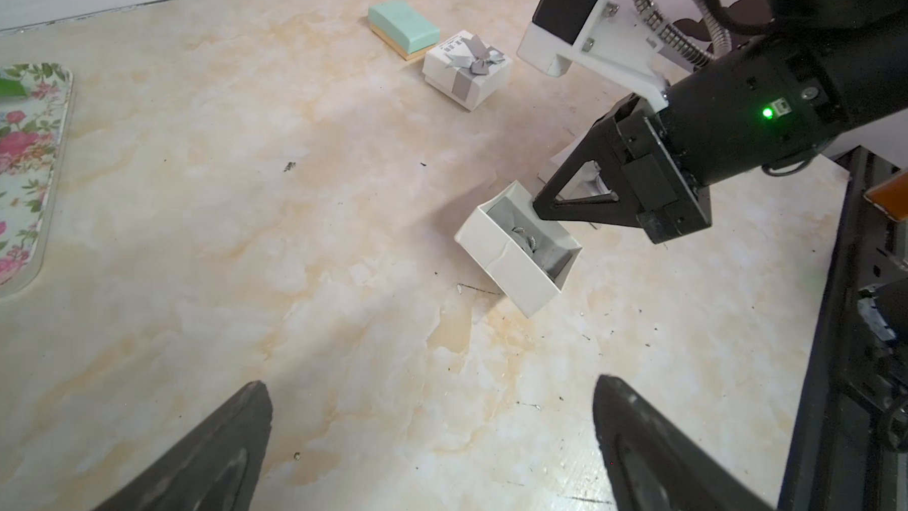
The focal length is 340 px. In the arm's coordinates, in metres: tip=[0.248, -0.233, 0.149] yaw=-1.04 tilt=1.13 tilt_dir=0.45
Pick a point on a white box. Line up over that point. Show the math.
White box: at (530, 273)
Going straight down, the gripper lands at: (394, 446)
Error right in the picture ≈ 0.077 m
Error up in the picture ≈ 0.082 m
Picture right, in the arm's axes = (cos(yaw), sin(yaw)) = (cos(-1.04), sin(-1.04)) = (0.506, -0.862)
Picture up, in the arm's axes = (-sin(yaw), cos(yaw)) = (0.862, 0.506)
Move = error right * picture right + error up * picture up = 0.077 * (0.506, -0.862) + 0.082 * (0.862, 0.506) = (0.110, -0.025) m
Target = tip + move = (0.248, -0.233) + (0.110, -0.025) = (0.358, -0.258) m
Length of the move = sqrt(0.110^2 + (-0.025)^2) = 0.113 m
Lined up already (within 0.02 m)? 0.113 >= 0.02, so no
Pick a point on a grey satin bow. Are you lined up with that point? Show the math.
Grey satin bow: at (486, 57)
Going straight down, the gripper lands at: (394, 446)
Error right in the picture ≈ 0.082 m
Error up in the picture ≈ 0.341 m
Picture right, in the arm's axes = (cos(yaw), sin(yaw)) = (cos(-1.04), sin(-1.04)) = (0.506, -0.862)
Picture up, in the arm's axes = (-sin(yaw), cos(yaw)) = (0.862, 0.506)
Move = error right * picture right + error up * picture up = 0.082 * (0.506, -0.862) + 0.341 * (0.862, 0.506) = (0.335, 0.102) m
Target = tip + move = (0.248, -0.233) + (0.335, 0.102) = (0.583, -0.131) m
Length of the move = sqrt(0.335^2 + 0.102^2) = 0.350 m
Lined up (within 0.02 m)? 0.350 >= 0.02, so no
